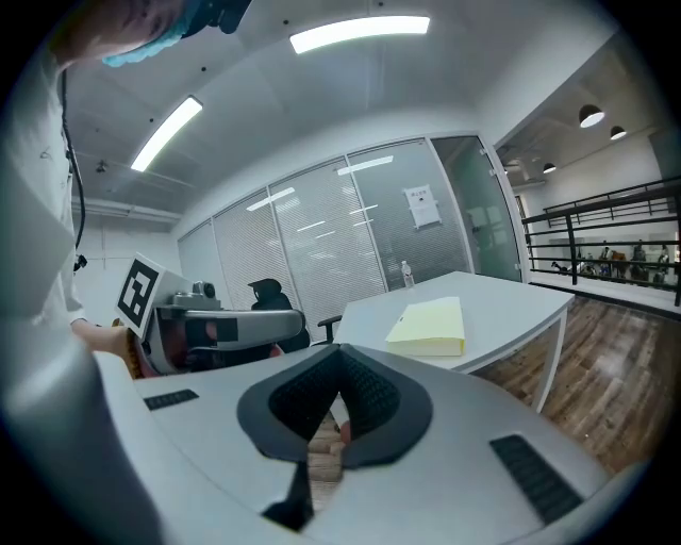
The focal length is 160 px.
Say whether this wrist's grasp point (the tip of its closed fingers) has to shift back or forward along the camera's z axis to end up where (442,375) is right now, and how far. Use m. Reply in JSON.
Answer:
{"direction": "back", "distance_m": 0.045}

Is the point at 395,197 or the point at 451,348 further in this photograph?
the point at 395,197

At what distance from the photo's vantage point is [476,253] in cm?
171.2

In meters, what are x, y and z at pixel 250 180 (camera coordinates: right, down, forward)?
(-1.275, -1.227, 1.915)

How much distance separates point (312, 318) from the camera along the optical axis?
192.2 cm

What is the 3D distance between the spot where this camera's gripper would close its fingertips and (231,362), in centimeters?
10.5

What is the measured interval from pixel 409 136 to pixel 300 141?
141.6 centimetres

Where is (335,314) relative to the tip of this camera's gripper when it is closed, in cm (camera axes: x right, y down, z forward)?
(-6.3, 50.8, 177.7)

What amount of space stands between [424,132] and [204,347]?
8.723 feet

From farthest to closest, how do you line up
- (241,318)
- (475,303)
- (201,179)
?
1. (201,179)
2. (475,303)
3. (241,318)

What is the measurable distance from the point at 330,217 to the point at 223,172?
192.9 centimetres

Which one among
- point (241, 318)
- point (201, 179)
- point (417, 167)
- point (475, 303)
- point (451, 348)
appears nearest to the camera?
point (241, 318)

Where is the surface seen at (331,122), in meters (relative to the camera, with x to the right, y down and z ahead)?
(-0.136, -1.959, 1.732)

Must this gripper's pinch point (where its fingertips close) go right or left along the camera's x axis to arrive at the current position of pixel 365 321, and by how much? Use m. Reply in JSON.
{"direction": "right", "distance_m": 0.137}

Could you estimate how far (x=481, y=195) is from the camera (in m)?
1.644

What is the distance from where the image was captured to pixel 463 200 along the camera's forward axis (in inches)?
66.22

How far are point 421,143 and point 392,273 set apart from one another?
170.8 cm

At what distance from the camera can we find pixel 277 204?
1879 mm

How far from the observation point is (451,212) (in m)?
1.628

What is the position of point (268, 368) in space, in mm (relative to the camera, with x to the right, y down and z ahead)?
(-37, 51, 70)

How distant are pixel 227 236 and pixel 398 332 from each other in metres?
2.452

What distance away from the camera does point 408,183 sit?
1675 millimetres

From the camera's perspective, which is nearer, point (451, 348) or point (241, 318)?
point (241, 318)

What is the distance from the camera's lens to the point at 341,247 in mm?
1817

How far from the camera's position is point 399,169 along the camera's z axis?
1.676 m

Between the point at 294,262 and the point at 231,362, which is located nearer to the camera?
the point at 231,362

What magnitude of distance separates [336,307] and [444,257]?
139.5cm
